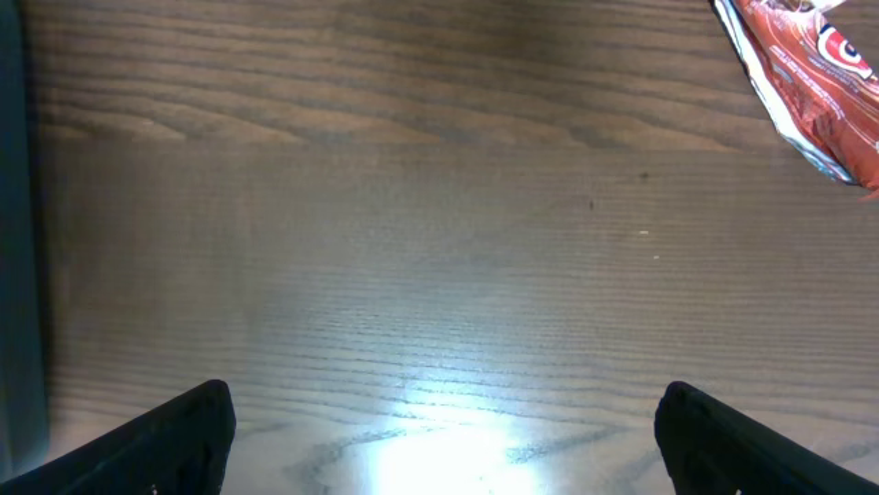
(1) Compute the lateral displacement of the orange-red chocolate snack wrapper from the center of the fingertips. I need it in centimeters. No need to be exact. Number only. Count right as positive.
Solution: 23
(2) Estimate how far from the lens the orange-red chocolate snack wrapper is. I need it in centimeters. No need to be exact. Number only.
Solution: 27
